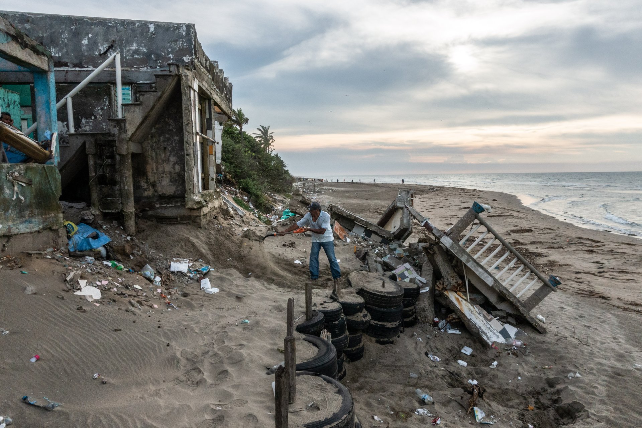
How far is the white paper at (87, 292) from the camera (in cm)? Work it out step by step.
Opposite edges: (74, 292), (100, 298)
Physical span ≈ 32.8 cm
Apparent span = sqrt((100 - 74)^2 + (298 - 292)^2) = 27 px
Focal length ≈ 360 px
Distance from the camera = focal length * physical span / apparent span = 360 * 32.8 / 27 = 437.3 cm
